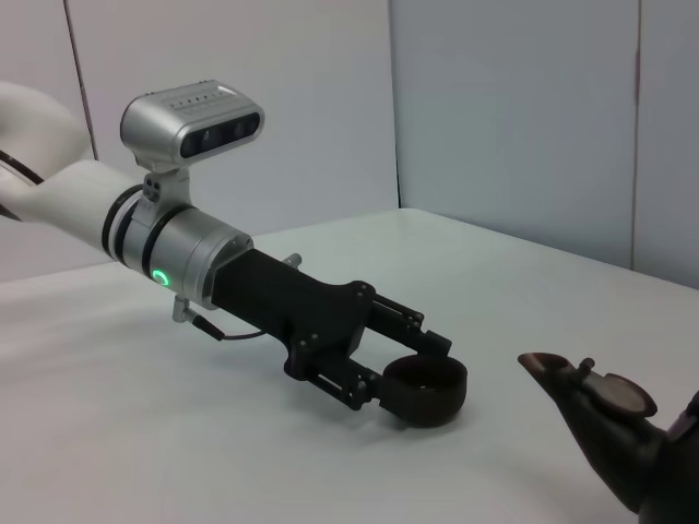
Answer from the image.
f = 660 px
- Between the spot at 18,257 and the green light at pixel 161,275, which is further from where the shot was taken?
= spot at 18,257
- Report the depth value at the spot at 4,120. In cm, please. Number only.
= 44.9
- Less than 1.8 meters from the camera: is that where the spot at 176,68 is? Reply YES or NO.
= YES.
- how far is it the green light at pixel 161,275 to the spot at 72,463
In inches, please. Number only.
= 4.6
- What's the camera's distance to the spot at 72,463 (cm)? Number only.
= 38.2
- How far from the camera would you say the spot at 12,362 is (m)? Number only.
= 0.526
